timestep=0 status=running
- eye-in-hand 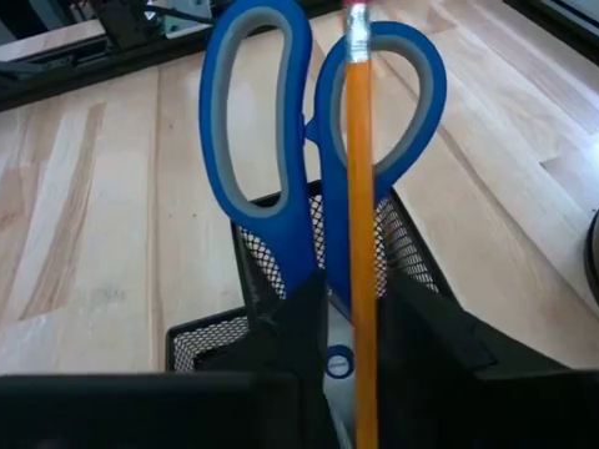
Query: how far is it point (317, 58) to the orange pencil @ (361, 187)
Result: 12.5 in
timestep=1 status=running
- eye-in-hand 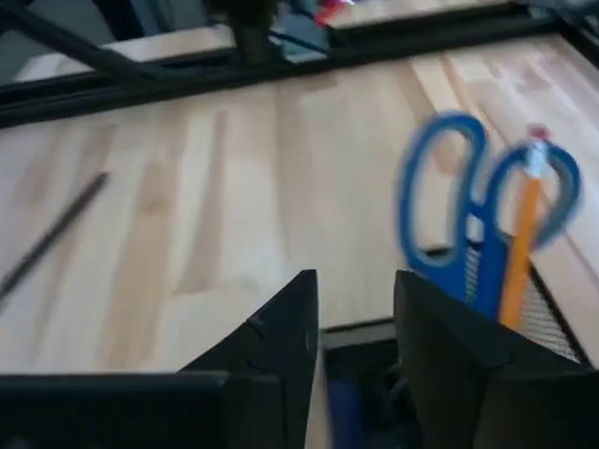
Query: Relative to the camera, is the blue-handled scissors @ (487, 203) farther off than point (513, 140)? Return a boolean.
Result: false
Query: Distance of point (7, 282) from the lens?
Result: 13.7 in
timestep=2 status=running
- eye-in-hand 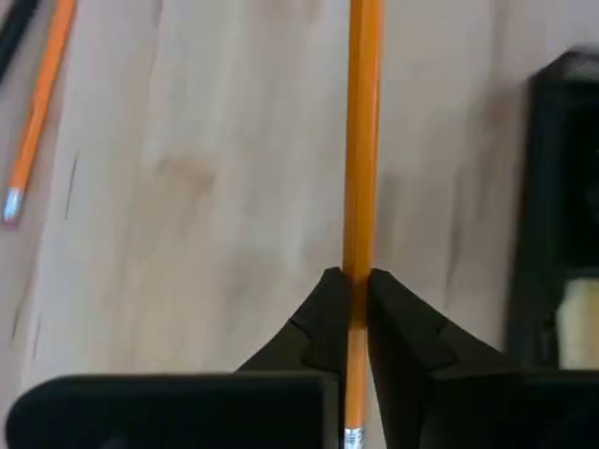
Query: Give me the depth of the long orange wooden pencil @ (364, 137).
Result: 3.6 in
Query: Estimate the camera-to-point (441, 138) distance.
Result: 8.6 in
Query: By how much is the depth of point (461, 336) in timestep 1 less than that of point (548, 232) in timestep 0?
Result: 5.8 in
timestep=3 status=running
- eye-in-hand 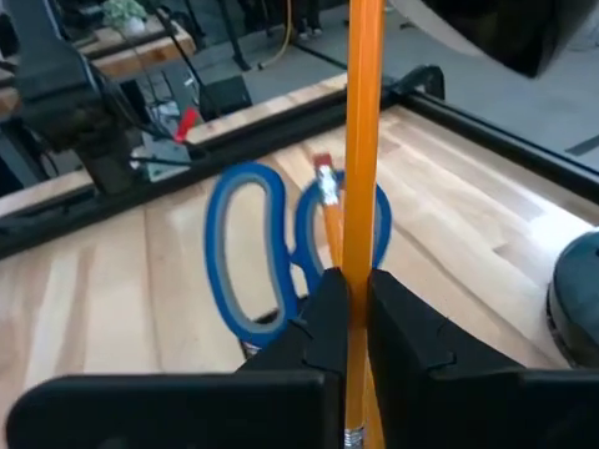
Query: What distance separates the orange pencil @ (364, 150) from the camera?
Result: 3.6 in
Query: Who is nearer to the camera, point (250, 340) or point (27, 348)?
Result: point (250, 340)
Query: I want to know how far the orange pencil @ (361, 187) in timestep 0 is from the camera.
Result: 3.9 in
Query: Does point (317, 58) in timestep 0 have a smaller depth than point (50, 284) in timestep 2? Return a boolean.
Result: false
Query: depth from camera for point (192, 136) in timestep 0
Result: 13.5 in
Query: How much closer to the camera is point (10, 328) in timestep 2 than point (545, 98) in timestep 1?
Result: 6.7 in
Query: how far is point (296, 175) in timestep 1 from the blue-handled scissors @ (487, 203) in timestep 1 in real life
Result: 9.0 in
